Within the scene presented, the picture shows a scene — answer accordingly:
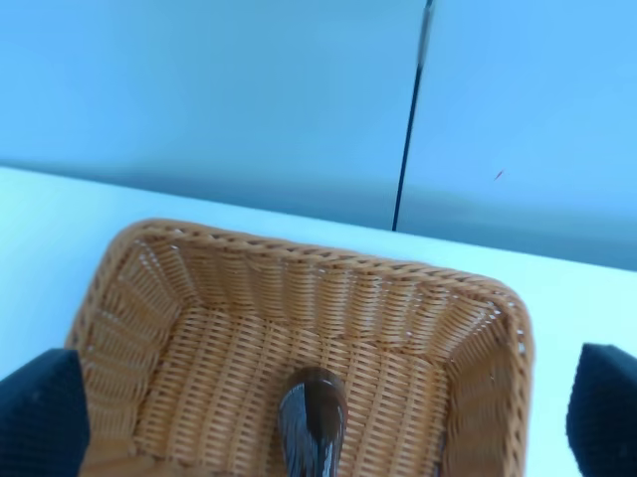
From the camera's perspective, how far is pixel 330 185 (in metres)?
0.521

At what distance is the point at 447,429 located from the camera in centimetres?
43.6

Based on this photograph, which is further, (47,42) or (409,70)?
(47,42)

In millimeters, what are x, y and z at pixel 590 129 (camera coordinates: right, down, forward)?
(181, -75, 401)

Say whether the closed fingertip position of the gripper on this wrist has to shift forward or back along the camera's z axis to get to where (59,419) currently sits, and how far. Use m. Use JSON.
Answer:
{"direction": "back", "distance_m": 0.020}

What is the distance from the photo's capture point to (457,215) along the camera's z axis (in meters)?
0.533

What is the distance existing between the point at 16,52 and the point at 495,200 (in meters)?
0.379

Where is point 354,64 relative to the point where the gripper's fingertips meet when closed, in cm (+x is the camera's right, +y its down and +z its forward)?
(1.9, -14.2, 25.6)

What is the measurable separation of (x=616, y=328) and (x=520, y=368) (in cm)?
15.2

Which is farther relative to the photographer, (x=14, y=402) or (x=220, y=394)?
(x=220, y=394)

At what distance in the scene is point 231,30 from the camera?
1.201 feet

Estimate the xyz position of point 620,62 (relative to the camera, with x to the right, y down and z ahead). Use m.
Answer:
(0.171, -0.102, 0.341)

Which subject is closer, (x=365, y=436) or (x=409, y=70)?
(x=409, y=70)

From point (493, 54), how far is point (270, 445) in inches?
11.89

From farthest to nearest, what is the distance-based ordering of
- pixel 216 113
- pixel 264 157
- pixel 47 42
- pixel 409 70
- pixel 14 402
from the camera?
pixel 264 157 → pixel 216 113 → pixel 47 42 → pixel 409 70 → pixel 14 402

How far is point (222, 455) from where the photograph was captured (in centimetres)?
43.3

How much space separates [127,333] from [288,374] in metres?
0.123

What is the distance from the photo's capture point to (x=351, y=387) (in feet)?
1.484

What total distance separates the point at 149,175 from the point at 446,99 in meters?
0.292

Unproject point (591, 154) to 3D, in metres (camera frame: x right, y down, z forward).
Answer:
(0.193, -0.062, 0.426)

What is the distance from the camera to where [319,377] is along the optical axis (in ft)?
1.380

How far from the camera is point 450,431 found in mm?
430

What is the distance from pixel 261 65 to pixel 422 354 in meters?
0.241

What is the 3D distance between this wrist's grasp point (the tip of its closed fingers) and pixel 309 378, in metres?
0.304

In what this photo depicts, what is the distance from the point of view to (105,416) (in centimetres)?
42.1

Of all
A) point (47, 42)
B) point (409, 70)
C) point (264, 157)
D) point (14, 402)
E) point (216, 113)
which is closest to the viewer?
point (14, 402)

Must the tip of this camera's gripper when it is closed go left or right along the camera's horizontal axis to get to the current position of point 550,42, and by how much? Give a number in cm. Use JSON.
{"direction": "right", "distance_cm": 12.5}
